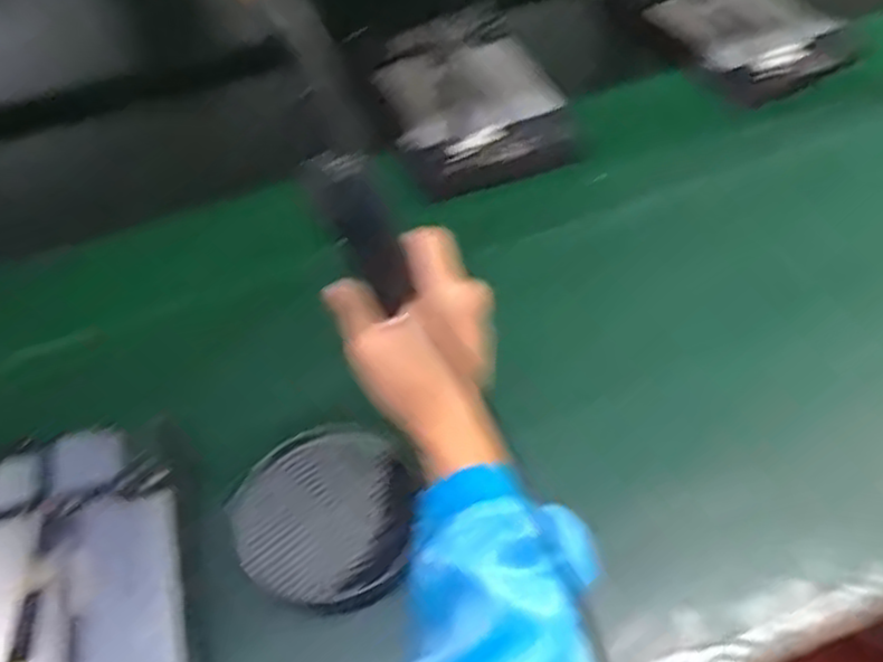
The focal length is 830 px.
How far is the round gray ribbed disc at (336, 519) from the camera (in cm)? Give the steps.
Endpoints: (225, 510), (414, 510)
Actual size ~ 12.0 cm
Size in the image = 414 - 225 = 189 px
Depth = focal length * actual size / size in the image = 830 * 12.0 / 189 = 52.7 cm
